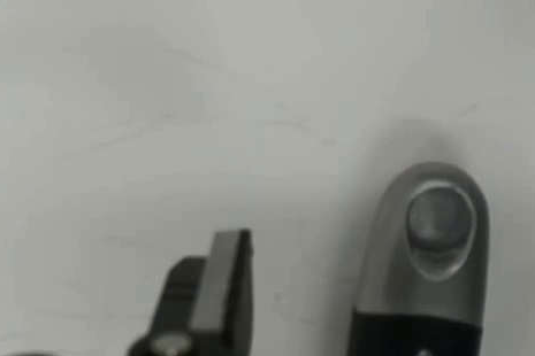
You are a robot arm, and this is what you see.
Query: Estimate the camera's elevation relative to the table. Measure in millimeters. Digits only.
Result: 182
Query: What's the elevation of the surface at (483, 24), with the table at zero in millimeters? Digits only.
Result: 0
